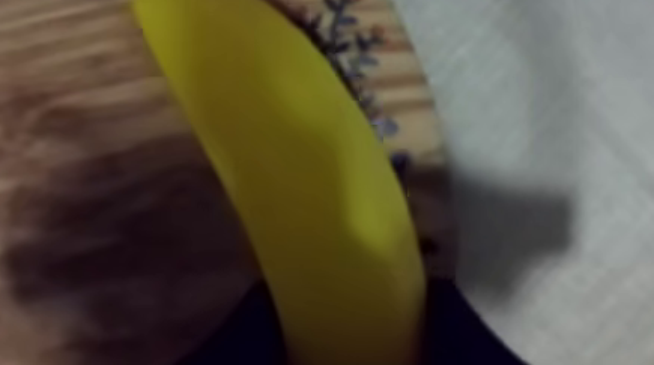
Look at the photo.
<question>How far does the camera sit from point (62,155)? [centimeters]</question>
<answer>about 14.0cm</answer>
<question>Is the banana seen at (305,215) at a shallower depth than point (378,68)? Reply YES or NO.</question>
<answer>YES</answer>
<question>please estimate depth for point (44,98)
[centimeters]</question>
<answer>about 13.5cm</answer>
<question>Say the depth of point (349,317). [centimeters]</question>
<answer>about 11.2cm</answer>
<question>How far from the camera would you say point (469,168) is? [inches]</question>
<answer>about 6.0in</answer>
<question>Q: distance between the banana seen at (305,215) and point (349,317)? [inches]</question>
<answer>about 0.9in</answer>
